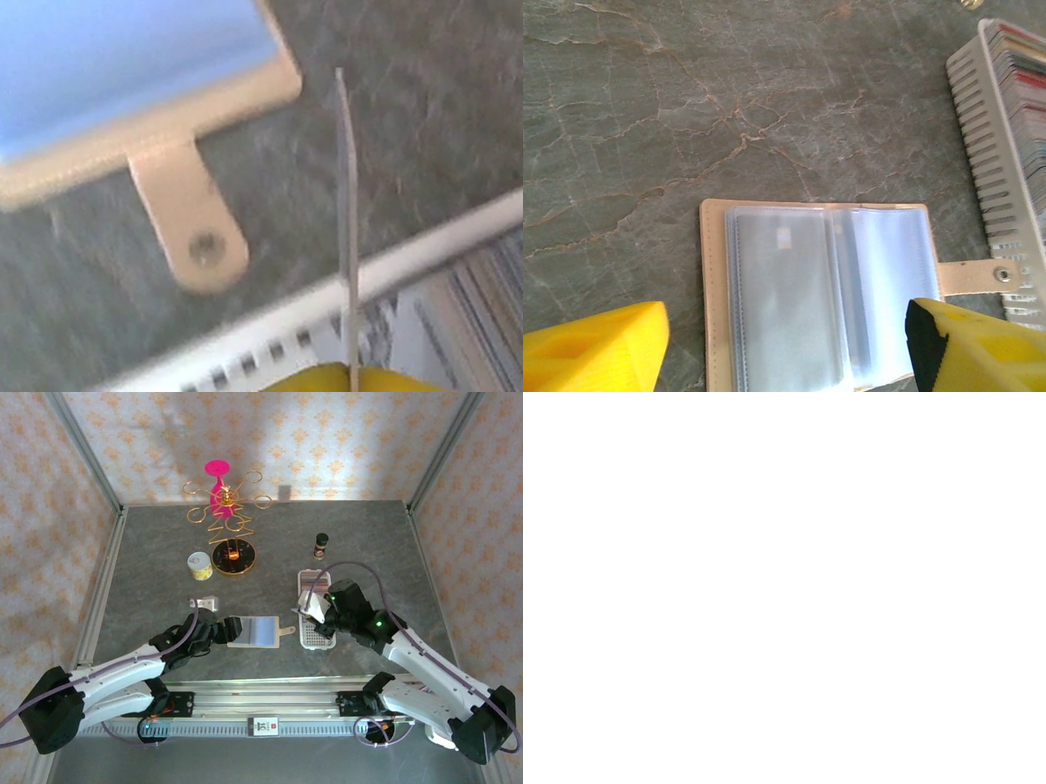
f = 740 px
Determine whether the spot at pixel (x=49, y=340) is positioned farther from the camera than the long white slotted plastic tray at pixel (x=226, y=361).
yes

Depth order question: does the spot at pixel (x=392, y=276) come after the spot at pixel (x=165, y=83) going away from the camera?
no

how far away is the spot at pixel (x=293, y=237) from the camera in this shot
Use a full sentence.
Measured from the camera, the spot at pixel (x=293, y=237) is 24.7 centimetres away.

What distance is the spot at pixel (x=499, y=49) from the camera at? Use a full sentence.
In camera coordinates, the spot at pixel (x=499, y=49) has a depth of 26.9 centimetres.

